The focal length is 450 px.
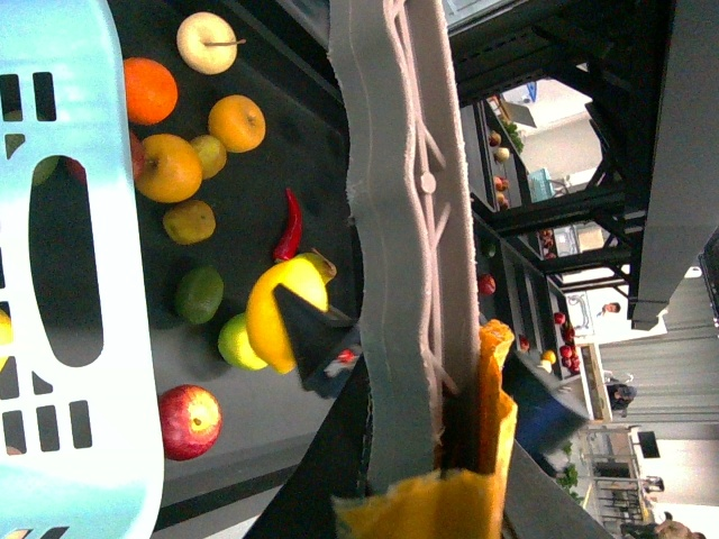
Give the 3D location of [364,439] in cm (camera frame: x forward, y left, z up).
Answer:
(7.1, -0.1, -2.6)

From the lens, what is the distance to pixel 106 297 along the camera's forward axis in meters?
0.219

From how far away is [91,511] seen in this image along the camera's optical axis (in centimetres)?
21.8

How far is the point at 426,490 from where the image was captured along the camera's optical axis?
6.1cm

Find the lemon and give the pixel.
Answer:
(275,320)

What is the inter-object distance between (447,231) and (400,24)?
3.5 centimetres

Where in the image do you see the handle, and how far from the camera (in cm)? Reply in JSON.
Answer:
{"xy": [394, 225], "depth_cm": 6.8}

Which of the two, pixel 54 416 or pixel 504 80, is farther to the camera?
pixel 504 80

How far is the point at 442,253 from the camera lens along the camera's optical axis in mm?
73

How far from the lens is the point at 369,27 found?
6.9 cm

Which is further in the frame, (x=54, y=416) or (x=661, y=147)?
(x=661, y=147)

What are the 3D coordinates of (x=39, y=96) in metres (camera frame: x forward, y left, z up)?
(0.226, 0.162, 0.090)

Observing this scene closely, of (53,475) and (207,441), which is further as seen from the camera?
(207,441)

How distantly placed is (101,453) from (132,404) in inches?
1.20

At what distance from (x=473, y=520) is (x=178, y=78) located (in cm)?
69.6

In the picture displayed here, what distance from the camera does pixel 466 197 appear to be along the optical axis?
7.3 cm

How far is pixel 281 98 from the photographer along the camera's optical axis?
0.823 metres

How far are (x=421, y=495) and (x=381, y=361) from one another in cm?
1.9

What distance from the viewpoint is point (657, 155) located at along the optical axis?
0.444 meters
